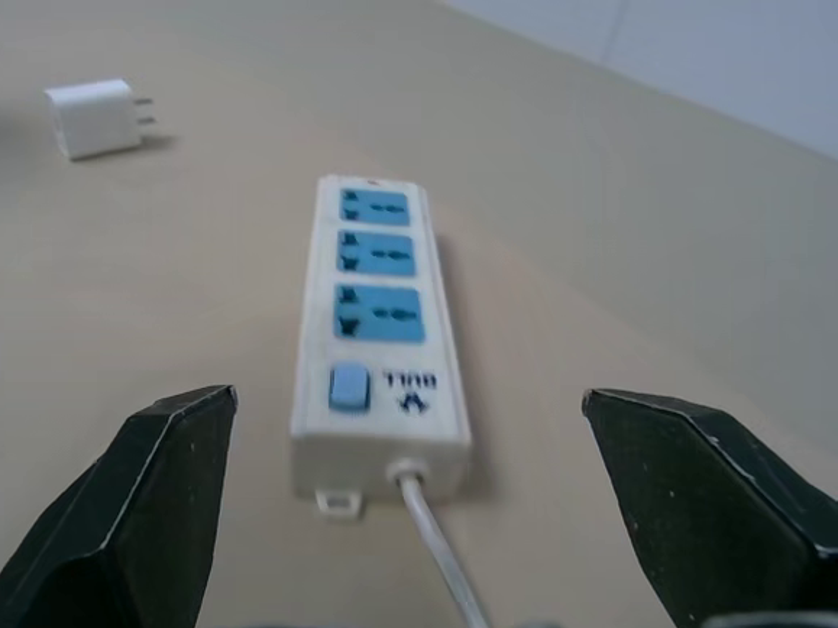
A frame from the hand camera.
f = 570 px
the small blue switch width (real) ... 1.2 centimetres
the small blue switch depth (from camera) ... 17.4 centimetres
